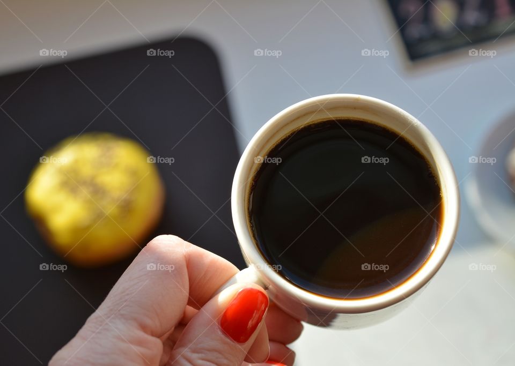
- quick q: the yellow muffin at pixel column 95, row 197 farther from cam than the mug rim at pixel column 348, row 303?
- yes
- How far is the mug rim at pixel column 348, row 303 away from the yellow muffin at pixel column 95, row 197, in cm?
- around 16.4 centimetres
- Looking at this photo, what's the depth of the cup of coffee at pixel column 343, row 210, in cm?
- around 28.4 centimetres
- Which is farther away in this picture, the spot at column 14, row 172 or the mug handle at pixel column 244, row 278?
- the spot at column 14, row 172
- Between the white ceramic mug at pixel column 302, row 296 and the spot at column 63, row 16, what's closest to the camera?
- the white ceramic mug at pixel column 302, row 296
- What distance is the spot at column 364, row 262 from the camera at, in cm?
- around 27.7 centimetres
